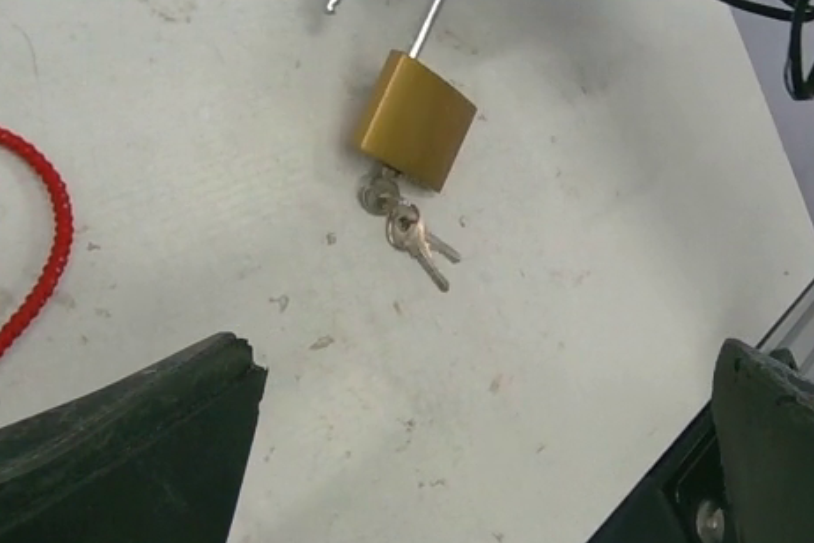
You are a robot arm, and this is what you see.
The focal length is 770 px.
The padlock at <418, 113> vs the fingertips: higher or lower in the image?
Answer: higher
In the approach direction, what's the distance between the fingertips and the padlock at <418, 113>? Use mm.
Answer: 178 millimetres
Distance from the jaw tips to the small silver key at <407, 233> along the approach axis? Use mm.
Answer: 152 millimetres
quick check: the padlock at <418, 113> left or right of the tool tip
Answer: left
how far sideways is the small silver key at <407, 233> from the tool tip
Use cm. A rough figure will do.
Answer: 4 centimetres left
